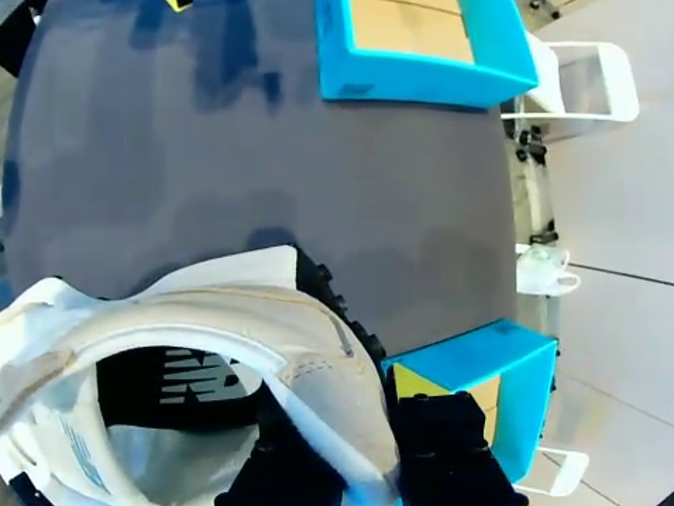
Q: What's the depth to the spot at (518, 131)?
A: 132.1 cm
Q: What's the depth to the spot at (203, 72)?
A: 34.6 cm
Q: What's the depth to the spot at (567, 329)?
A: 142.2 cm
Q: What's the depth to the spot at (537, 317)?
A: 156.5 cm
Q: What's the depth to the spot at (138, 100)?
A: 32.8 cm
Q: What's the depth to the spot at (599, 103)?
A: 86.0 cm
